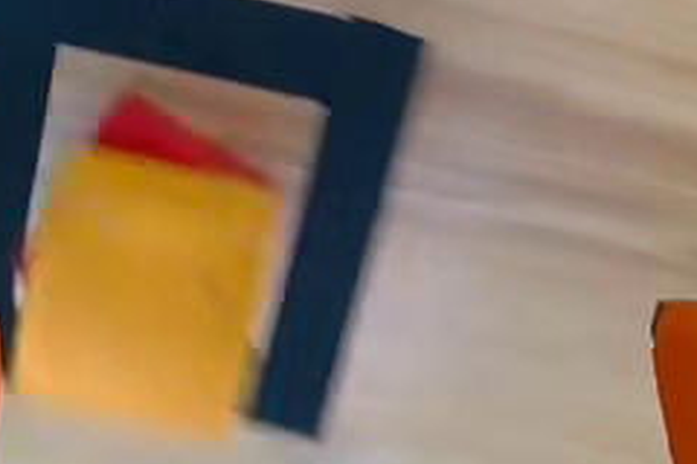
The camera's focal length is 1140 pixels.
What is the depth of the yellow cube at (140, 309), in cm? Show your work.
Physical size ≈ 4.6 cm
Opposite edges: (120, 417), (169, 163)
Size in the image = sqrt((169 - 120)^2 + (417 - 163)^2) = 259 px
Depth = focal length * physical size / size in the image = 1140 * 4.6 / 259 = 20.2 cm
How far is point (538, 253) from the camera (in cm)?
27.7
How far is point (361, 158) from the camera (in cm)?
26.9
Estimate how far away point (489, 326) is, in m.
0.281
